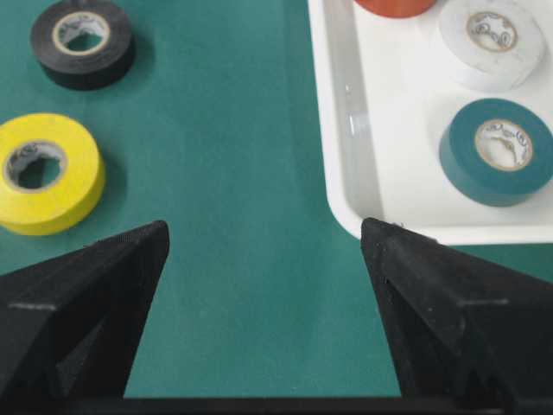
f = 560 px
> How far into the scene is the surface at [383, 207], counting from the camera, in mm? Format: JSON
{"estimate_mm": 349}
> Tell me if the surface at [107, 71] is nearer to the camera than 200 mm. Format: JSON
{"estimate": false}
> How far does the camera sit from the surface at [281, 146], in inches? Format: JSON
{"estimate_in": 14.2}
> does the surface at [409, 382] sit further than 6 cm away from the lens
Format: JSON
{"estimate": true}
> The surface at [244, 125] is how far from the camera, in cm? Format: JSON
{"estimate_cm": 36.5}
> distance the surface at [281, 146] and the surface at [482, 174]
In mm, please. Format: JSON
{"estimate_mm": 125}
